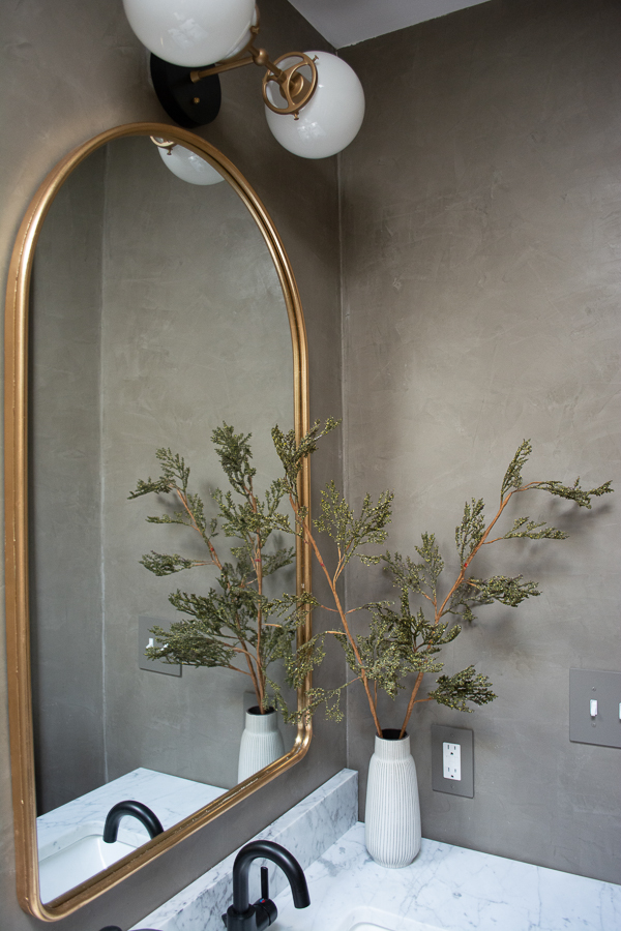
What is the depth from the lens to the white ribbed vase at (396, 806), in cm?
111.7
